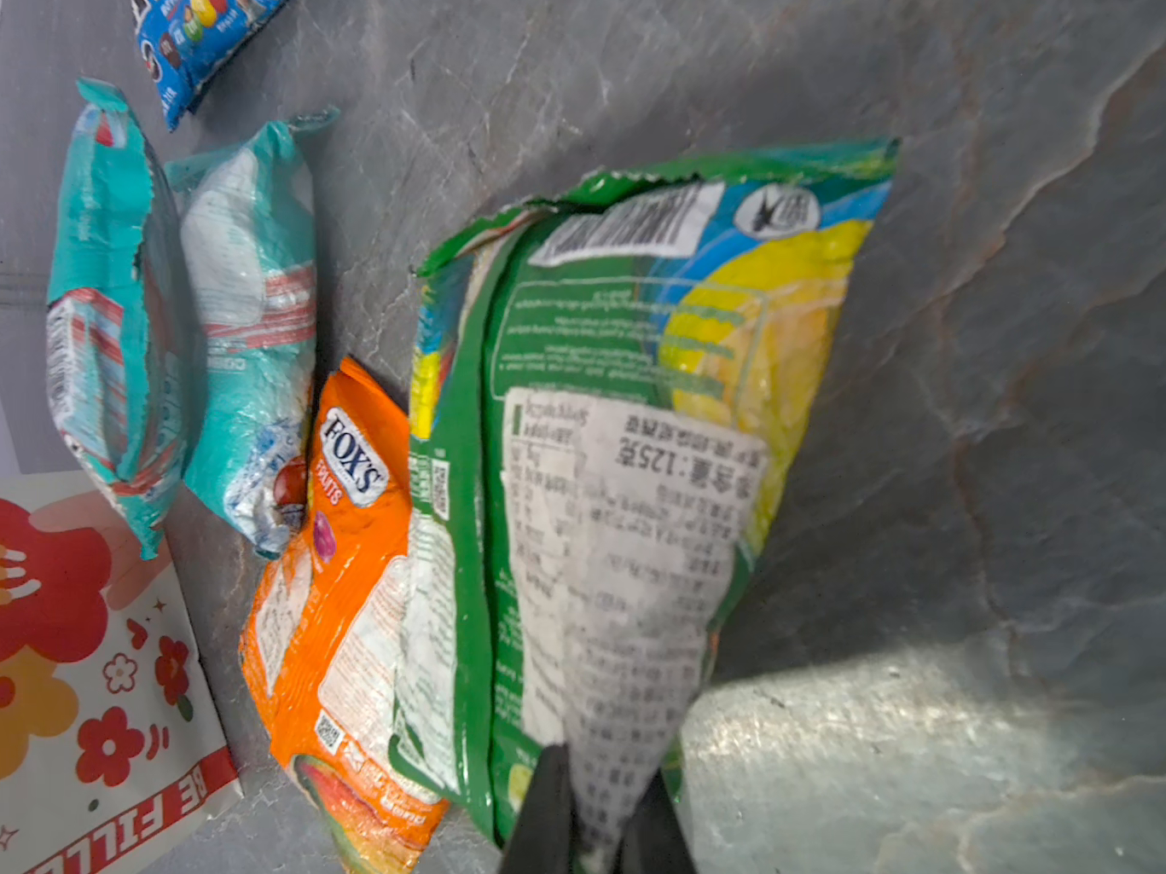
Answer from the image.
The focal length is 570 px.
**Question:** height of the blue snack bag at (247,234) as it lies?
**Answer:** Its top is 0.045 m up.

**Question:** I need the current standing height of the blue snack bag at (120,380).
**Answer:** It's 0.079 m tall.

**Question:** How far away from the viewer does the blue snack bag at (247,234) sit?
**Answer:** It's roughly 0.187 m from the lens.

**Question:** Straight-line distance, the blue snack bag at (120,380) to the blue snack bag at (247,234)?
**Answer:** About 0.057 m apart.

